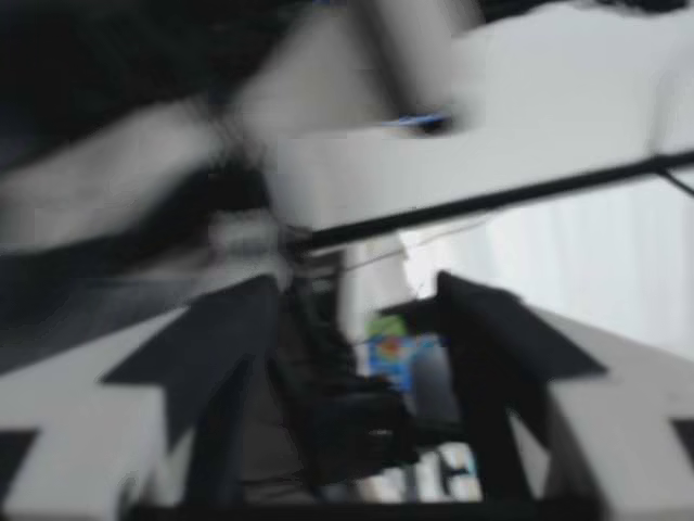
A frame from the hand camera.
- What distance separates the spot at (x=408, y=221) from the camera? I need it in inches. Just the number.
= 33.8
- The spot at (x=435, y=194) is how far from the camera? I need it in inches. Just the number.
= 35.9
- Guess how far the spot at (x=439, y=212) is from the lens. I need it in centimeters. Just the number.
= 86.2
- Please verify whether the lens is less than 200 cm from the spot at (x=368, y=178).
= Yes
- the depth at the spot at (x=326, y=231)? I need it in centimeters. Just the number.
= 85.5
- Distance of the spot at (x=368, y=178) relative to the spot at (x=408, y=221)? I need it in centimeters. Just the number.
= 8.5
